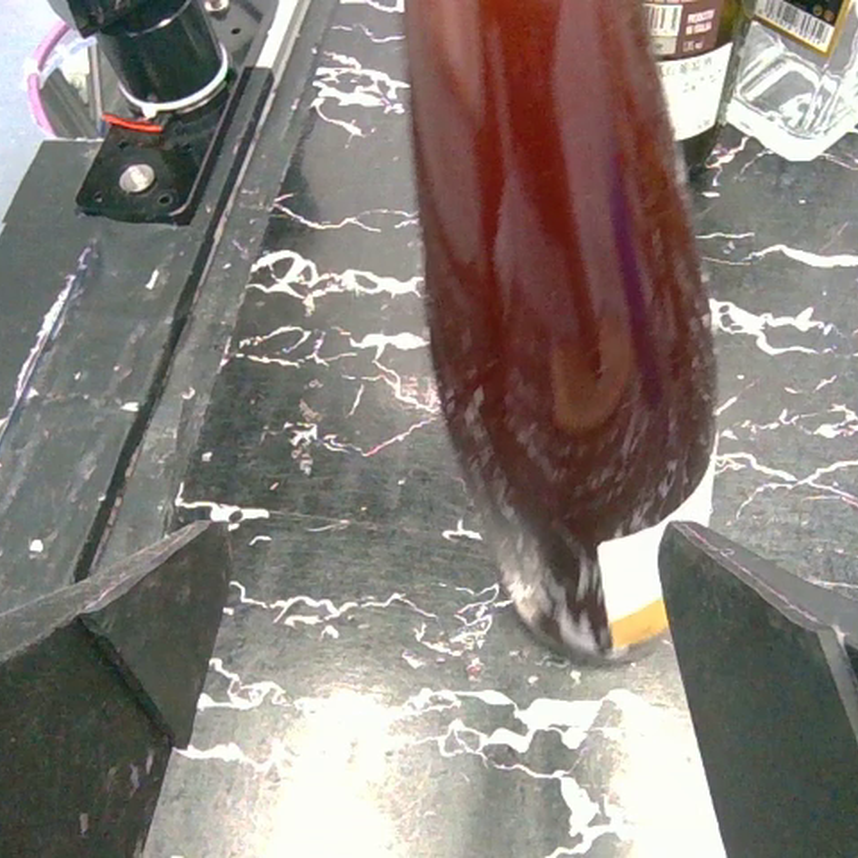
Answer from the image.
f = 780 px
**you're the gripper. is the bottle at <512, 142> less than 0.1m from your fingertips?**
yes

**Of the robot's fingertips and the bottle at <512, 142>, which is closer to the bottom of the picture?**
the robot's fingertips

